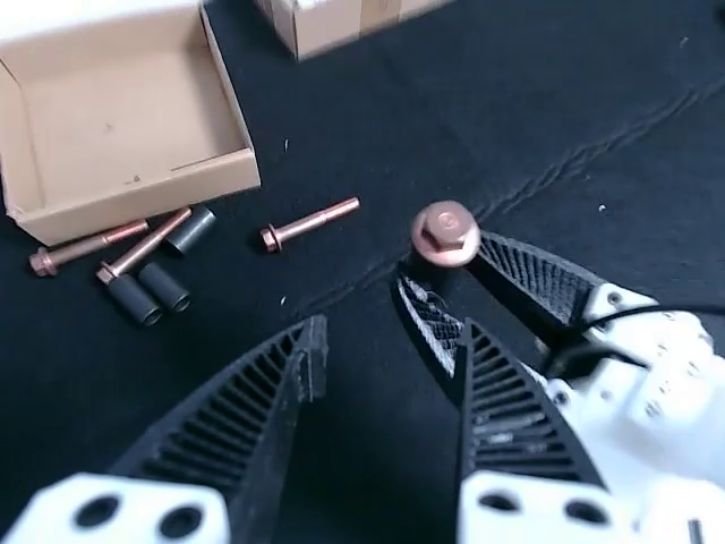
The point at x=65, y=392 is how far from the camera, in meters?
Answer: Approximately 0.285 meters.
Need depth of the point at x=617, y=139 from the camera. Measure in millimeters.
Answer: Approximately 390 millimeters.
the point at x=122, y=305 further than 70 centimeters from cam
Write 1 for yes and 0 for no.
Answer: 0
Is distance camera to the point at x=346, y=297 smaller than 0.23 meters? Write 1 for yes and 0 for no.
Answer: 0
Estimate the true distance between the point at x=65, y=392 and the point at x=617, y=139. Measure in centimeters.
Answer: Approximately 40.8 centimeters.
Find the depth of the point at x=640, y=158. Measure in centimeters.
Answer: Approximately 38.6 centimeters.
